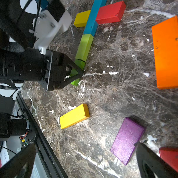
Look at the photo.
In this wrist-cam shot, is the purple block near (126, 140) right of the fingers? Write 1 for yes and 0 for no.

1

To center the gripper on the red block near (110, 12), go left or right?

Right.

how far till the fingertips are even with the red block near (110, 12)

About 19.3 cm.

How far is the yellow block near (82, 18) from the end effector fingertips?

About 29.5 cm.

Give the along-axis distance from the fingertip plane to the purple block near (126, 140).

About 4.0 cm.

